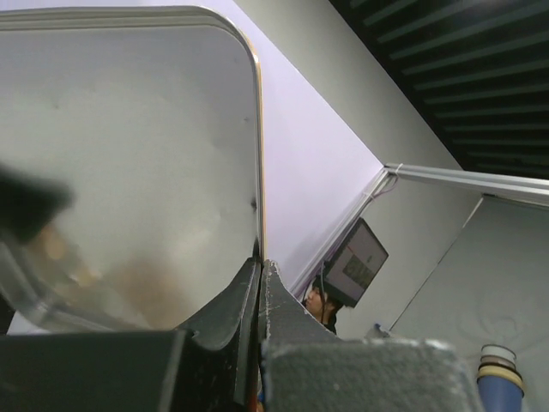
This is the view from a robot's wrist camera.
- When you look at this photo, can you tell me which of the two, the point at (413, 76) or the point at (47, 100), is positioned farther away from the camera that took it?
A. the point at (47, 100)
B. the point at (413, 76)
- B. the point at (413, 76)
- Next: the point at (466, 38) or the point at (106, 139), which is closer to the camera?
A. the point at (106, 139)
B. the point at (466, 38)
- A. the point at (106, 139)
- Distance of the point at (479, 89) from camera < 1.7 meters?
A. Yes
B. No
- B. No
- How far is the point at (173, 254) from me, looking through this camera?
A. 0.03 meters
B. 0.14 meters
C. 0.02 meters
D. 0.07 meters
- B. 0.14 meters
